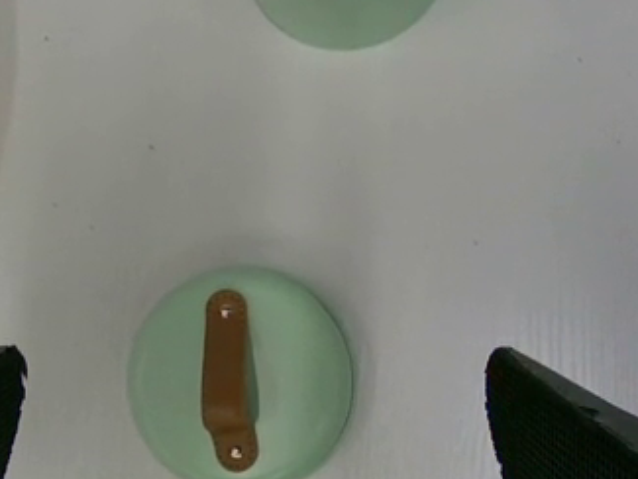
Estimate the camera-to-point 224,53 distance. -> 15.9 inches
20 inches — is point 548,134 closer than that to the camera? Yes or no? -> yes
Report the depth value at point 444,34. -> 15.6 inches
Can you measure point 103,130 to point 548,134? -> 8.9 inches
